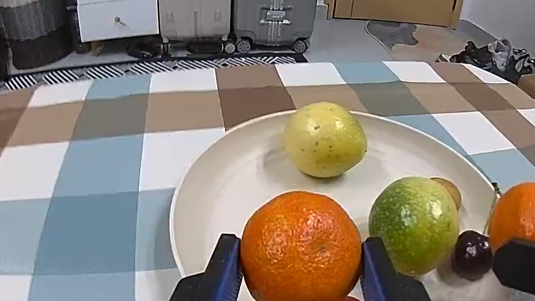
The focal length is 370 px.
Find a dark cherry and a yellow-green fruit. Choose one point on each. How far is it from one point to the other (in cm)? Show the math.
Dark cherry: pixel (472, 254), depth ~ 18.0 cm
Yellow-green fruit: pixel (324, 140), depth ~ 22.2 cm
Difference across the image ~ 10.0 cm
Depth difference = 22.2 - 18.0 = 4.2 cm
Total distance = sqrt(difference across the image**2 + depth difference**2) = sqrt(10.0**2 + 4.2**2) = 10.8 cm
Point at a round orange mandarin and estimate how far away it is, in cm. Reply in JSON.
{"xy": [302, 254], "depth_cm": 10.4}
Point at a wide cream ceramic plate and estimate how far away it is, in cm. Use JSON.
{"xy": [220, 206], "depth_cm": 21.6}
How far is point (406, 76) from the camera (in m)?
0.406
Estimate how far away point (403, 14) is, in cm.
211.7
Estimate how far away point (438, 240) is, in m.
0.164
